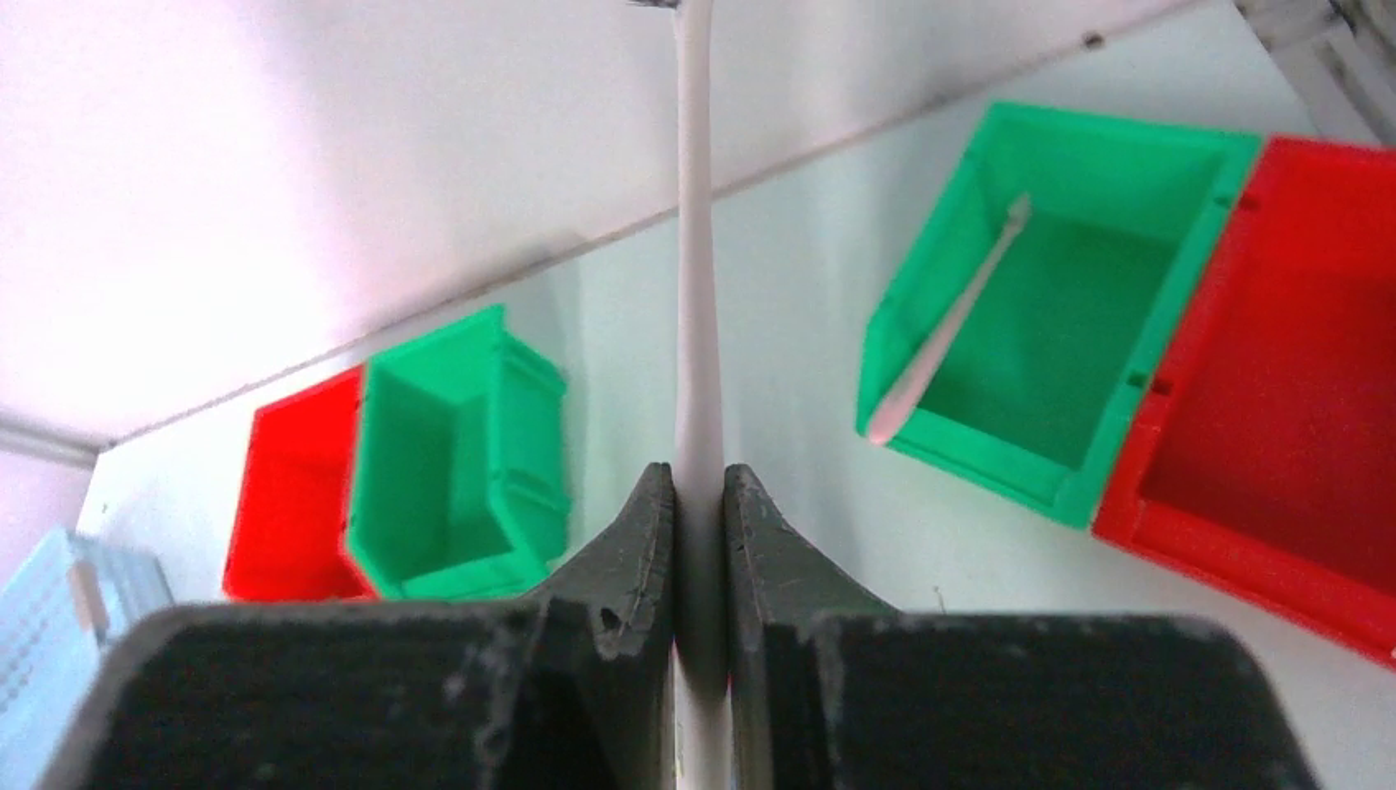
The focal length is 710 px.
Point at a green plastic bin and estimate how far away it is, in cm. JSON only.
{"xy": [1019, 418], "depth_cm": 36.9}
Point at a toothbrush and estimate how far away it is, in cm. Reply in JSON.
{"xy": [904, 395], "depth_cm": 35.0}
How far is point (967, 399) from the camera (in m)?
0.385
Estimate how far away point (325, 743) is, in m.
0.031
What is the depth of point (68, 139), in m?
0.454
